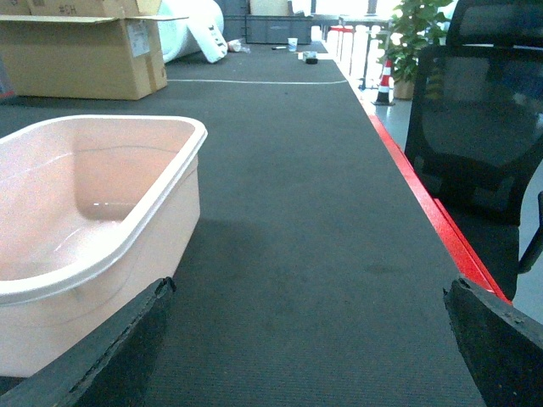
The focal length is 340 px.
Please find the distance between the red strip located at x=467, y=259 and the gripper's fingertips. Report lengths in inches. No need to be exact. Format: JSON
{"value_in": 17}
